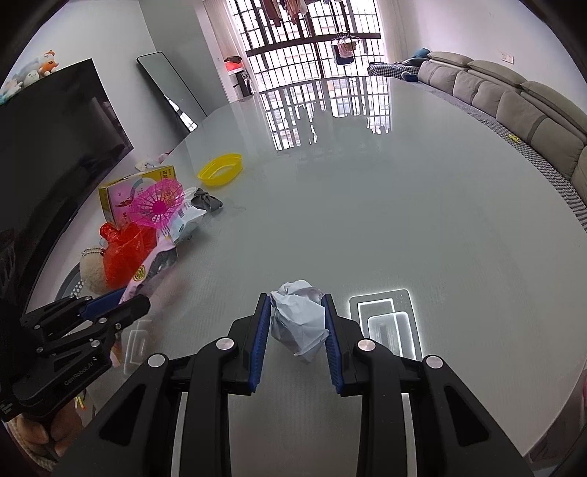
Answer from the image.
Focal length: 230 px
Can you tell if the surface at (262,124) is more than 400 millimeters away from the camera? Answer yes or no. yes
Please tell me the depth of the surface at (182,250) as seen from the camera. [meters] That's 0.251 meters.
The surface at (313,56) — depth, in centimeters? It's 272.6 centimeters away.
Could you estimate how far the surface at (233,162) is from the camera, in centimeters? Around 35.2 centimeters.
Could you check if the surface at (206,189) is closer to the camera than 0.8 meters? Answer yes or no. yes
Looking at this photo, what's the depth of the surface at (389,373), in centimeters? 6.0 centimeters or so.
